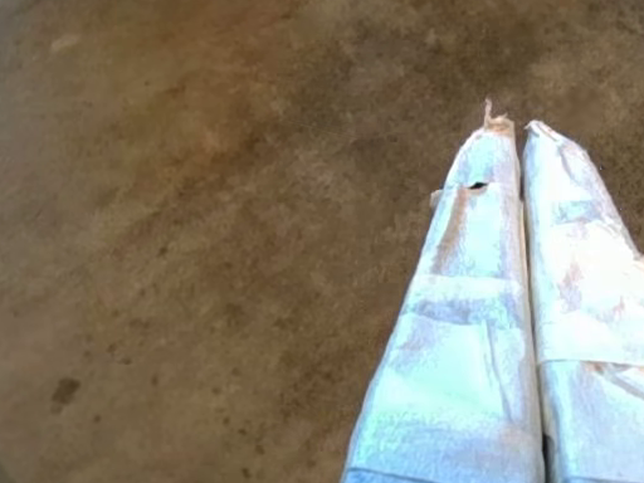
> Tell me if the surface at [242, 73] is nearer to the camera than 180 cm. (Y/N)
Y
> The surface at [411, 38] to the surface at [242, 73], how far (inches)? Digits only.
6.6
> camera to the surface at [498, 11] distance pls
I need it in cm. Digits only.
77.9
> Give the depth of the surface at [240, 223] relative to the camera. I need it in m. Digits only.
0.751
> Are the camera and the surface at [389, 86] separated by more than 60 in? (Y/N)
N
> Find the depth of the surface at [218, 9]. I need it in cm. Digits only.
82.8
